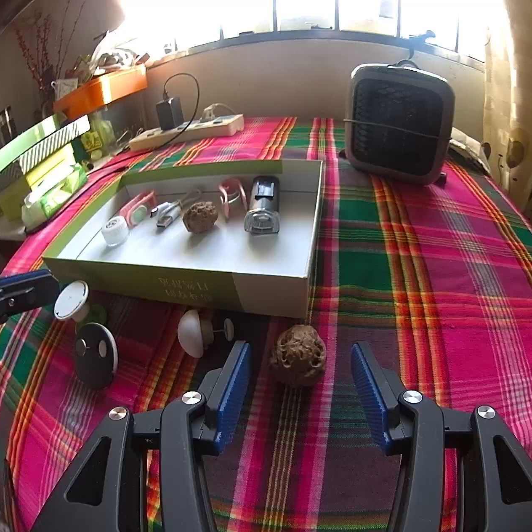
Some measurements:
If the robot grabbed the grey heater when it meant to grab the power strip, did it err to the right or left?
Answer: right
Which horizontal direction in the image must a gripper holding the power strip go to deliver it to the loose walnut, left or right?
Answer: right
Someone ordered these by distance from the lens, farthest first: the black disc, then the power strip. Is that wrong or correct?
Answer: wrong
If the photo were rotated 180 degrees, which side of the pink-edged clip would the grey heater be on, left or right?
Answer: left
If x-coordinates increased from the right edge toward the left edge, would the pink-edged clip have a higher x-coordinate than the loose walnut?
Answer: yes
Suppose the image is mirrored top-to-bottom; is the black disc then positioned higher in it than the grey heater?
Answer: yes
